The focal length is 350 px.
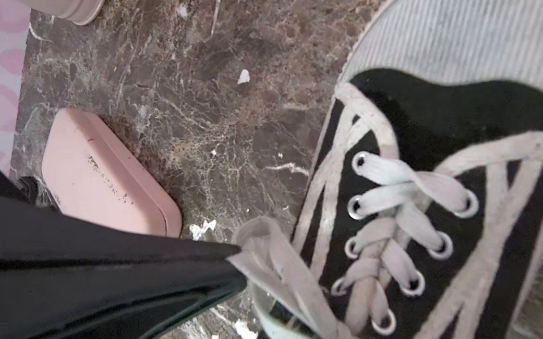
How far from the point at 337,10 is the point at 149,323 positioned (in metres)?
0.158

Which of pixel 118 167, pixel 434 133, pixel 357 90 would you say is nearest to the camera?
pixel 434 133

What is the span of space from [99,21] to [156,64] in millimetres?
104

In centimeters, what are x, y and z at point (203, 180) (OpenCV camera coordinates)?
(-4.4, 0.7, 25.1)

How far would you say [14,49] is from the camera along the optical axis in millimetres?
528

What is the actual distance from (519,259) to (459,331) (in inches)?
1.07

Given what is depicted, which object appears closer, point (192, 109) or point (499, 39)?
point (499, 39)

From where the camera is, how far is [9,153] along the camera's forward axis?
56.3cm

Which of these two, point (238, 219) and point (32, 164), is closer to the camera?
point (238, 219)

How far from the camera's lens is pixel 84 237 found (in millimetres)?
104

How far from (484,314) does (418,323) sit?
0.066ft

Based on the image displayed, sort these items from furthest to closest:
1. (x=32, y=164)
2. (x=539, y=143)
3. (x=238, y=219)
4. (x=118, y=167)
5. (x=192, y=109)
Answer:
(x=32, y=164) → (x=118, y=167) → (x=192, y=109) → (x=238, y=219) → (x=539, y=143)

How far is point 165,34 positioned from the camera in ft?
0.930

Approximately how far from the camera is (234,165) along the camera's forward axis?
23.1 cm

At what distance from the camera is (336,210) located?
0.132 meters

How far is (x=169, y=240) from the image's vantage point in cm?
10.9

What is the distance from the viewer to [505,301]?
94 millimetres

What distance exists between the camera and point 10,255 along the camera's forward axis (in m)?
0.097

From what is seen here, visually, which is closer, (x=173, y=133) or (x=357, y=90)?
(x=357, y=90)

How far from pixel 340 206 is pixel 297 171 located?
69mm

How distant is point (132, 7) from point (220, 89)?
13.4 cm

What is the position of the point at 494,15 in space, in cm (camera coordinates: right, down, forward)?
(6.9, -4.5, 9.9)

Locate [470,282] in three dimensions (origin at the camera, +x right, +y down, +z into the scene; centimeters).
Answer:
(6.1, 3.2, 9.8)
